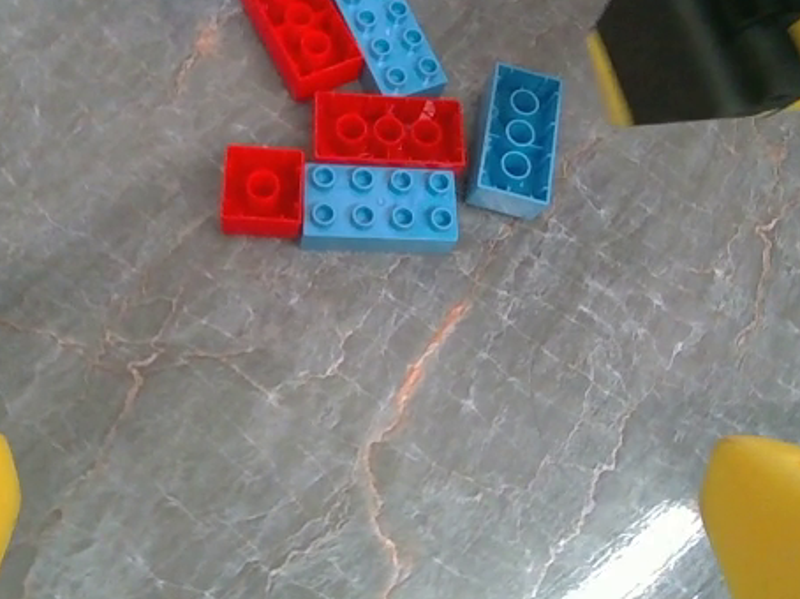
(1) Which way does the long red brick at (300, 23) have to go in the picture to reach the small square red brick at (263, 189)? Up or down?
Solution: down
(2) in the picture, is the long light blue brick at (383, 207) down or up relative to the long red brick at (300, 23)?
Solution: down
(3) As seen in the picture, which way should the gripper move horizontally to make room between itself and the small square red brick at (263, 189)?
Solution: right
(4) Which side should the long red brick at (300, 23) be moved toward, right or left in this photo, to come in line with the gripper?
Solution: right
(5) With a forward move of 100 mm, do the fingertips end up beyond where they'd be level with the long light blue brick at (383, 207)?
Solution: no
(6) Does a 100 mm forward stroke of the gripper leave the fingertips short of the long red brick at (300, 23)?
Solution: yes
